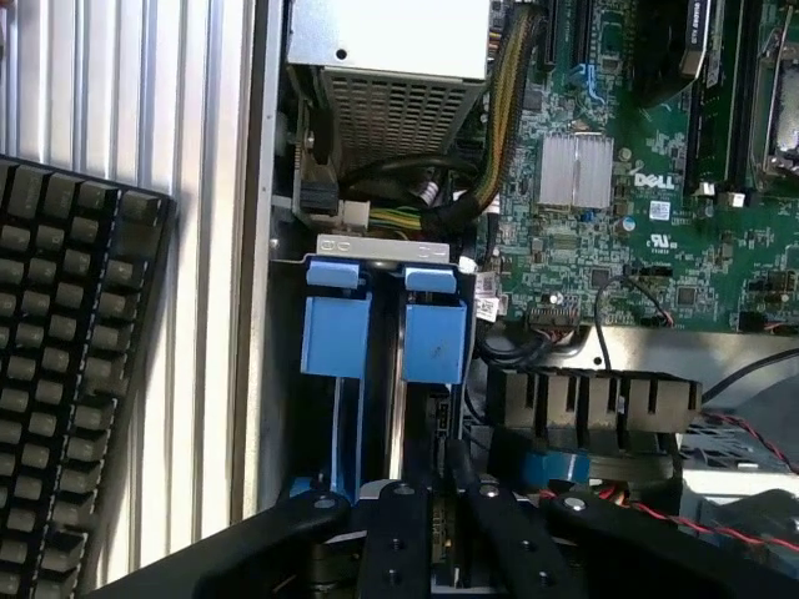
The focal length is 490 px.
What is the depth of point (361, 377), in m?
0.168
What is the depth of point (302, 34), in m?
0.151
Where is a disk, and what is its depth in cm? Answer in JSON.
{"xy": [435, 345], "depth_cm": 16.6}
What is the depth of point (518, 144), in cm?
30.3
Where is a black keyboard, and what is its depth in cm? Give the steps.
Position in the image: (75, 374)
Edges: (84, 180), (84, 560)
Size in the image = 560 − 180 = 380 px
Real size ≈ 23.1 cm
Distance from the camera = focal length × real size / size in the image = 490 × 23.1 / 380 = 29.8 cm
